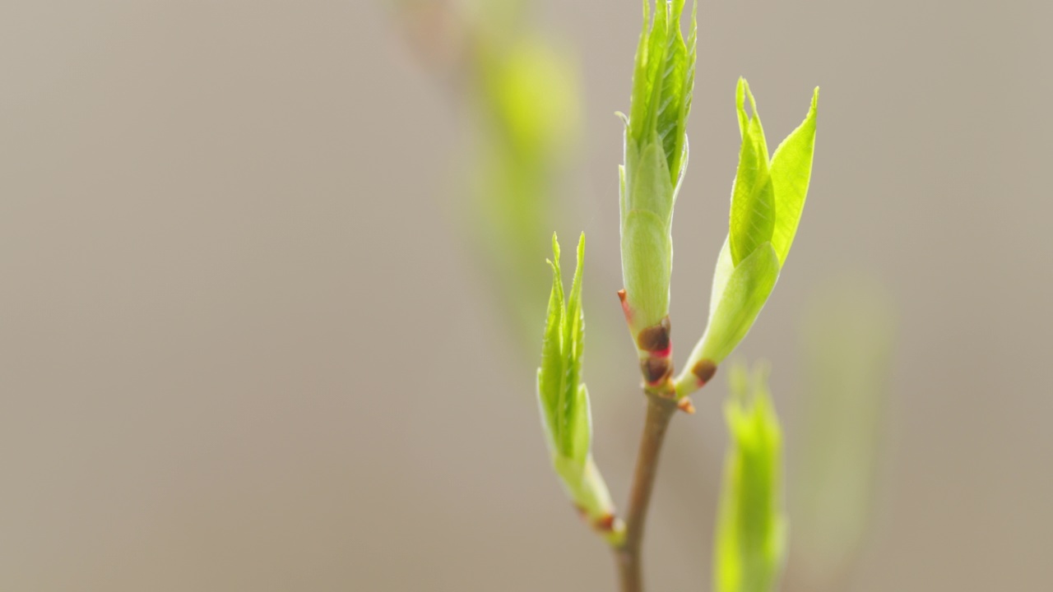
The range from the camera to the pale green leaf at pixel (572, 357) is 3.8 inches.
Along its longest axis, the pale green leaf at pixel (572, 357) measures 0.7 inches.
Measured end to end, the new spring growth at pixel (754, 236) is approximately 1.0 inches.
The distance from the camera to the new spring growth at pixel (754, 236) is 3.5 inches.
